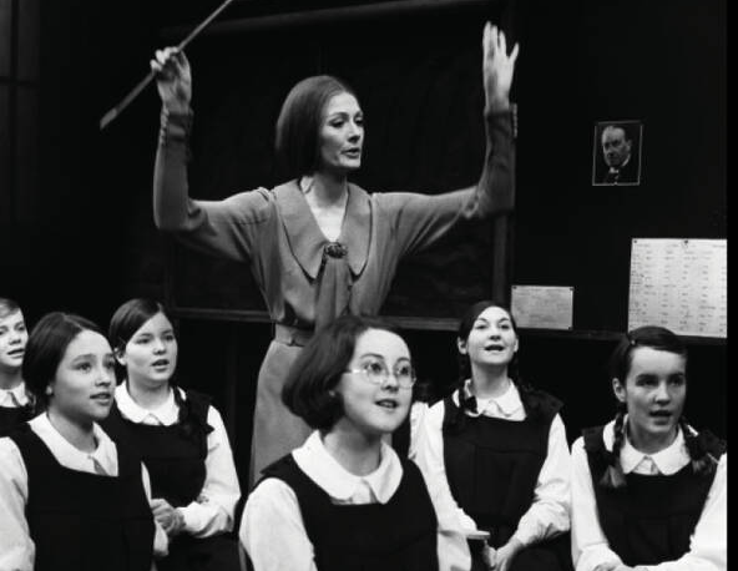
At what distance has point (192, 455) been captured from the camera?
263 centimetres

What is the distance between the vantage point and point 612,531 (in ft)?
7.52

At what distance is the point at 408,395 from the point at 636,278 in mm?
1362

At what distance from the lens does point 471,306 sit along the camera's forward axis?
9.72 feet

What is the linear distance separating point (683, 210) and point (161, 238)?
1.68 metres

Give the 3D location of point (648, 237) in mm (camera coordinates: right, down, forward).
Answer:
(709, -122, 2933)

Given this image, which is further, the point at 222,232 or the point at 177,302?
the point at 177,302

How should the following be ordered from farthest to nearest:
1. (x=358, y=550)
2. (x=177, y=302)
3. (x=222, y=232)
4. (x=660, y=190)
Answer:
(x=177, y=302), (x=660, y=190), (x=222, y=232), (x=358, y=550)

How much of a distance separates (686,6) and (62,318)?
1701mm

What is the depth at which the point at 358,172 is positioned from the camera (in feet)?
11.0

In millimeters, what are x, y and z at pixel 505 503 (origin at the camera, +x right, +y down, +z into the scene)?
(315, 502, 2676)

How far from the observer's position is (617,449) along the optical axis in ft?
7.63

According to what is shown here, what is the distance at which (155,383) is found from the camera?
8.62 ft

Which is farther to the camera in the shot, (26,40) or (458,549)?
(26,40)

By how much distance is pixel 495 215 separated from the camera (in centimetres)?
200

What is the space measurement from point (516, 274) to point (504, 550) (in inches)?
34.2

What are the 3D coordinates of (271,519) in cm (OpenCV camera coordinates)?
(-14, 33, 165)

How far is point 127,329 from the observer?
2584 mm

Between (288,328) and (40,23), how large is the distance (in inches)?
70.5

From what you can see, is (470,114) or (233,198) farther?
(470,114)

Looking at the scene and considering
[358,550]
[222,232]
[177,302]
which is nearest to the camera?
[358,550]

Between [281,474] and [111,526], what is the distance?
46 centimetres

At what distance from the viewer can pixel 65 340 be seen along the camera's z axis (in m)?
2.02
